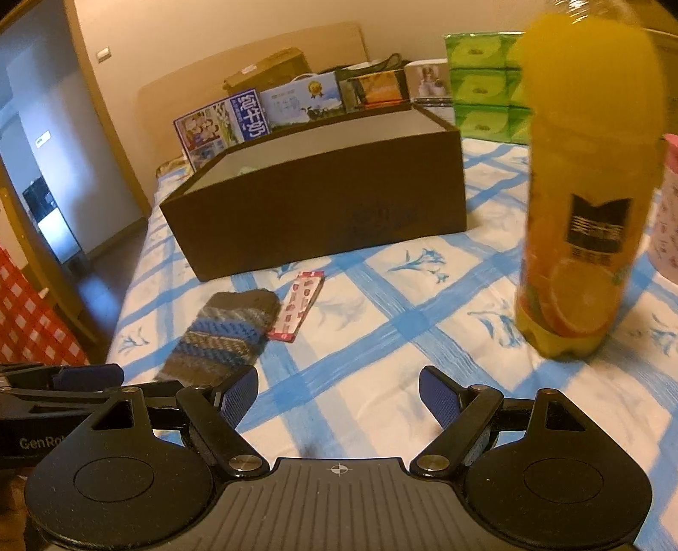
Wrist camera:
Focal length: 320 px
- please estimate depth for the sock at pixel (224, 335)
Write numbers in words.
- twenty-seven centimetres
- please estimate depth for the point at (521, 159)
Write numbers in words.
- forty-eight centimetres
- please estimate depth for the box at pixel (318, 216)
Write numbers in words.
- thirty-three centimetres
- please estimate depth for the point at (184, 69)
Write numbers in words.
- one hundred twenty-nine centimetres
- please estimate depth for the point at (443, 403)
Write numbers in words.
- eleven centimetres
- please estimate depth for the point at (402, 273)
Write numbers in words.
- thirty centimetres
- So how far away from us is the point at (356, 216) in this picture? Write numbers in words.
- thirty-three centimetres
